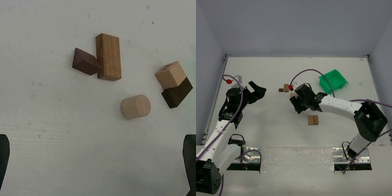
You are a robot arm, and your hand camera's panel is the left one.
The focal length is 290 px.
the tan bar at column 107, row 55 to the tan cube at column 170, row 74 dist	0.108 metres
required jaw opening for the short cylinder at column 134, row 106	0.041 metres
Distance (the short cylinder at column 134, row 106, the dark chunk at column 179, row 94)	0.107 metres
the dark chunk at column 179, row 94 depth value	0.451 metres
